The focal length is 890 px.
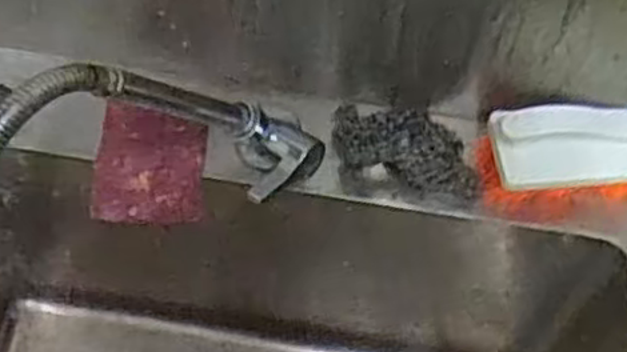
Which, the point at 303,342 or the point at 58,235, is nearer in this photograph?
the point at 58,235

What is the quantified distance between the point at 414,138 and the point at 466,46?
82 millimetres

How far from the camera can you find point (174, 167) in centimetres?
62.5

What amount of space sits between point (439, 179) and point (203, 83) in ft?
0.642

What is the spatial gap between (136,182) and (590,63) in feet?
1.048

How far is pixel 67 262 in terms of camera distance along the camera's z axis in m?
0.827

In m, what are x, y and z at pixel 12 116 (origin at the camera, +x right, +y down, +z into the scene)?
(-0.140, -0.028, 0.412)

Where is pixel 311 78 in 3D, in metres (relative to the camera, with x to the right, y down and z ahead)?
(-0.001, -0.072, 0.653)

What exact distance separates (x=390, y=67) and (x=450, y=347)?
13.75 inches

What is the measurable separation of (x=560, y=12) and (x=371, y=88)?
0.151 metres

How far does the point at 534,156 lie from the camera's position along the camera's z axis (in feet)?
1.957

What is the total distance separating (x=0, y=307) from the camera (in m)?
0.861

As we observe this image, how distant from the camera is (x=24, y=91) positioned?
1.393ft

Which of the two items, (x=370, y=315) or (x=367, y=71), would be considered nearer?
(x=367, y=71)

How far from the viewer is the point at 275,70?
653mm

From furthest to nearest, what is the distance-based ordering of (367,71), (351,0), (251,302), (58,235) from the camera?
(251,302) → (58,235) → (367,71) → (351,0)

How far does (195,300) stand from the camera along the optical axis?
87.8 cm

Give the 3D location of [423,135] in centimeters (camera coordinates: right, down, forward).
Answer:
(7.9, -2.9, 64.0)

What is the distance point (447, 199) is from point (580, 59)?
12.9 cm

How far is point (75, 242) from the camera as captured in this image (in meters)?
0.815

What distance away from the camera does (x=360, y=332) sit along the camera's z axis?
0.883 m

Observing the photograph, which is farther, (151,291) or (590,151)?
(151,291)

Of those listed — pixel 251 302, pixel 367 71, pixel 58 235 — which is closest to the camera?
pixel 367 71
